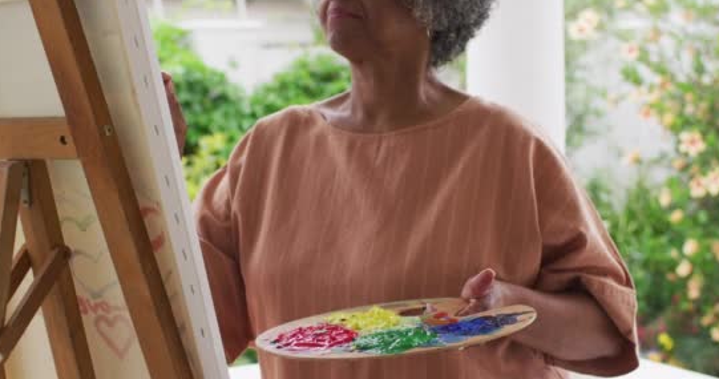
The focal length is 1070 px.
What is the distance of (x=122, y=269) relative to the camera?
135 centimetres

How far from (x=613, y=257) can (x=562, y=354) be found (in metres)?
0.19

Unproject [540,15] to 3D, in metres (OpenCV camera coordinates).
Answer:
(0.53, -0.51, 3.12)

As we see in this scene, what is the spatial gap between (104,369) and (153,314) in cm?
21

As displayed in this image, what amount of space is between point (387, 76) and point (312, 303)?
0.42 metres

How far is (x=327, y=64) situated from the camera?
5.29 m

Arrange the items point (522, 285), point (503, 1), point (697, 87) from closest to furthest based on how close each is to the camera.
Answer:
point (522, 285) < point (503, 1) < point (697, 87)

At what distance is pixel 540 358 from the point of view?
1.83 meters

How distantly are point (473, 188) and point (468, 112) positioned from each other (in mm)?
152

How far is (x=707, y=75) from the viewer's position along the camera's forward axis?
426 centimetres

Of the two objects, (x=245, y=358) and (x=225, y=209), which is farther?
(x=245, y=358)

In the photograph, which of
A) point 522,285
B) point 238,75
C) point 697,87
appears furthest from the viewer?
point 238,75

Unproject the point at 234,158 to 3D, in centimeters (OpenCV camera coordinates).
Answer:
(-23, -6, 200)

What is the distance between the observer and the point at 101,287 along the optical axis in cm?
146

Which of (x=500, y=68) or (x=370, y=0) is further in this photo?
(x=500, y=68)

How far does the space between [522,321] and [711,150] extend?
293 cm

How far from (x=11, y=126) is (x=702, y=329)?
11.6 feet

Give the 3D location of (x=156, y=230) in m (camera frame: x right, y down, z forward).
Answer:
(-0.26, 0.05, 1.34)

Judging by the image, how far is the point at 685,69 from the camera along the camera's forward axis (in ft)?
14.3

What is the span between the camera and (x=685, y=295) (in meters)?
4.42

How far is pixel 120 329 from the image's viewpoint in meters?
1.46

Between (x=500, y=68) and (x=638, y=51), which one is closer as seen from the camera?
(x=500, y=68)

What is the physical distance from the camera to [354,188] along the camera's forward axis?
188 cm
